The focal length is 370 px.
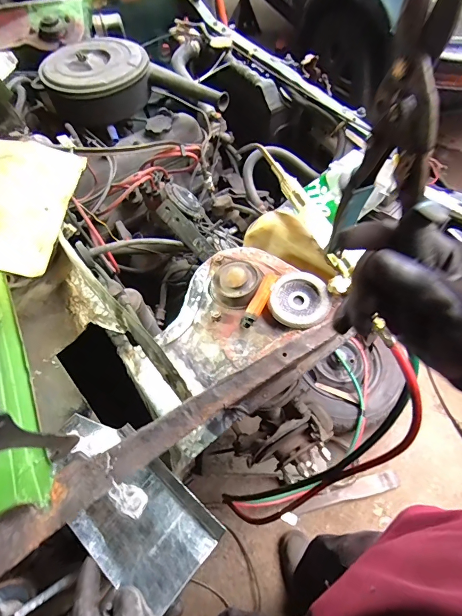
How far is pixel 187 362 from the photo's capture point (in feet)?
1.64

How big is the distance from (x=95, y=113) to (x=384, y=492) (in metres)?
1.47

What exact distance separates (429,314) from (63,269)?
512 millimetres

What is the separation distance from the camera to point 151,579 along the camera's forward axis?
0.37m

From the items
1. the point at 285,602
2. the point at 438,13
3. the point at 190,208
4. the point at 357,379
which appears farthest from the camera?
the point at 357,379

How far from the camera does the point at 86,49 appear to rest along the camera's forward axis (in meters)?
0.87

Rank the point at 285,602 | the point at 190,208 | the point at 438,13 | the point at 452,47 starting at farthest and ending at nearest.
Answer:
1. the point at 452,47
2. the point at 285,602
3. the point at 190,208
4. the point at 438,13

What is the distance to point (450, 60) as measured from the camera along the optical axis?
6.372ft

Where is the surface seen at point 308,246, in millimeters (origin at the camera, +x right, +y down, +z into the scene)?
(117, -93, 563)

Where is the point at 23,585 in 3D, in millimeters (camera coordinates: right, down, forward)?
(-256, 342, 460)

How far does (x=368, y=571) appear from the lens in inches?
14.77

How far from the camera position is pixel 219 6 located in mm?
1964

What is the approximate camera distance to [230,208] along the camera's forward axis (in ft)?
2.93

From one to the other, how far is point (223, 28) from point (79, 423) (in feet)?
3.71

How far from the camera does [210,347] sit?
19.66 inches

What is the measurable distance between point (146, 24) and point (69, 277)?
1.01 m

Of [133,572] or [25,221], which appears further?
[25,221]

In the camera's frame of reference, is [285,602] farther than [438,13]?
Yes

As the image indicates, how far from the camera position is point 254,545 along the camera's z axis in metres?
1.21

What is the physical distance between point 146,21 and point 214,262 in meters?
1.03

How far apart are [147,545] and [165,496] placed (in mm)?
48

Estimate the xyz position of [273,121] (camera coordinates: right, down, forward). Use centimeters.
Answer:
(10.6, -46.0, 92.2)

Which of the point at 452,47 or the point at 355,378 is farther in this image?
the point at 452,47
